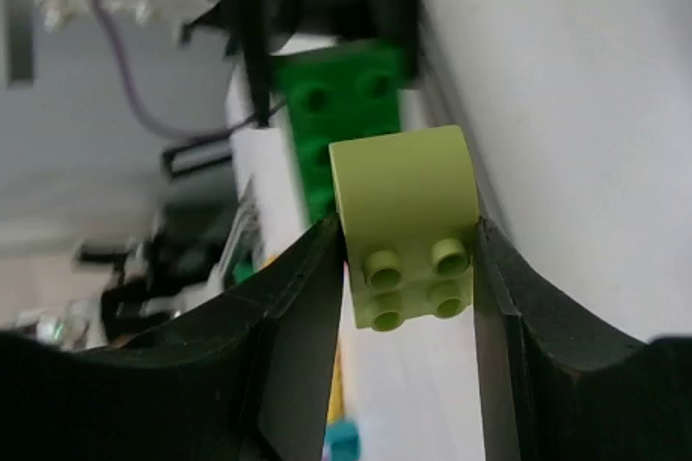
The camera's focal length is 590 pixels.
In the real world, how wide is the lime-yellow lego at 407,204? It measures about 1.2 inches.
